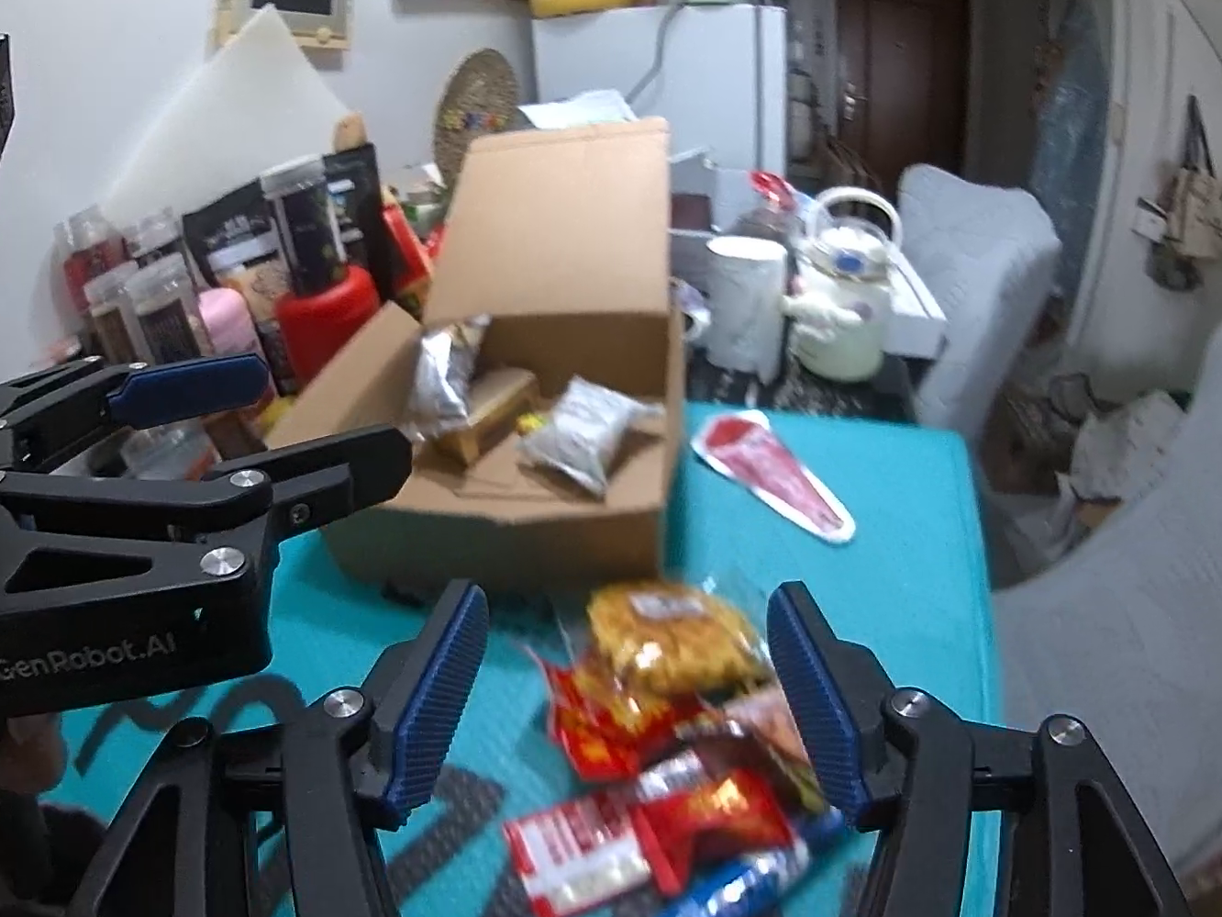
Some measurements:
If the yellow packet at <672, 635> and the white mug swapped places, would the yellow packet at <672, 635> end up farther from the camera than it is now?
yes

Starting from the centre of the picture, which direction leads toward the teapot, right or left?
right

Imagine wiping the image blank with a sideways stroke beginning at the left border. Does the teapot vanish ahead of the centre point?
no

In top-left-origin pixel coordinates, would checking whether the y of the yellow packet at <672, 635> is below the y of the pink-and-white wrapper numerically return true?
no

